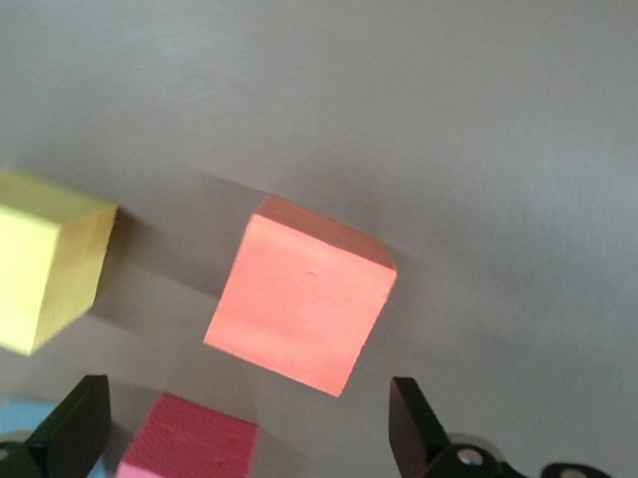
Q1. In the camera view, which horizontal direction from the gripper is the yellow block at (9, 243) in?
(A) right
(B) left
A1. (B)

Q2. Holding the pink block at (309, 283) in place, would the gripper need a rightward shift to come in line with it?
(A) No
(B) Yes
A2. (B)

Q3. Compared to the pink block at (309, 283), is the blue block at (11, 415) more to the left or to the right in this photo?
(A) right
(B) left
A3. (B)

